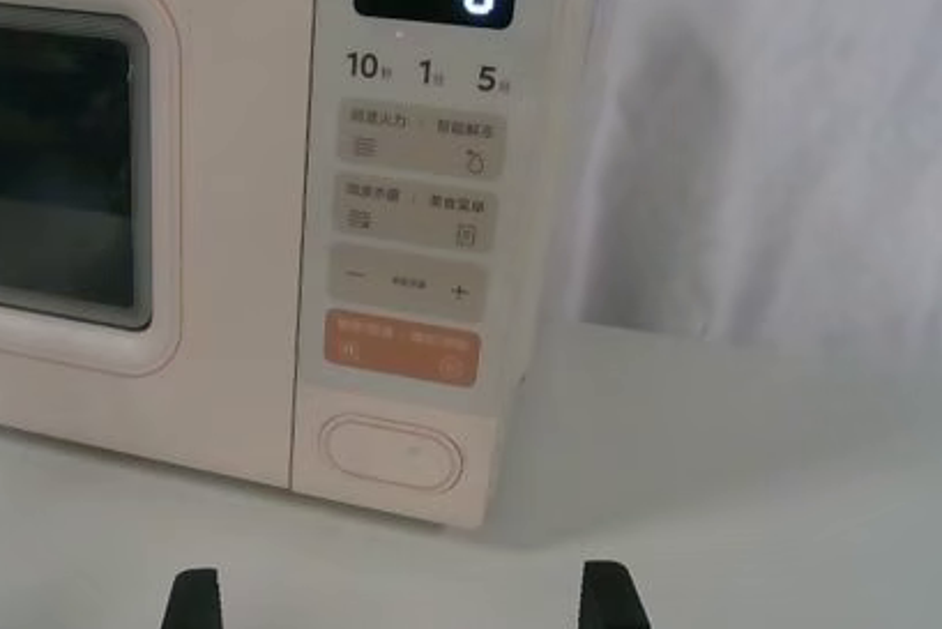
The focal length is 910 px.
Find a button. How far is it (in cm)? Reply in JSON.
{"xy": [413, 457], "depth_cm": 35.8}
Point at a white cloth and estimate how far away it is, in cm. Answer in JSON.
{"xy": [844, 114], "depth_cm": 58.8}
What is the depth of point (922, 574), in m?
0.378
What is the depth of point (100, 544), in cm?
35.8
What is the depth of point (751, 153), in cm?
61.1
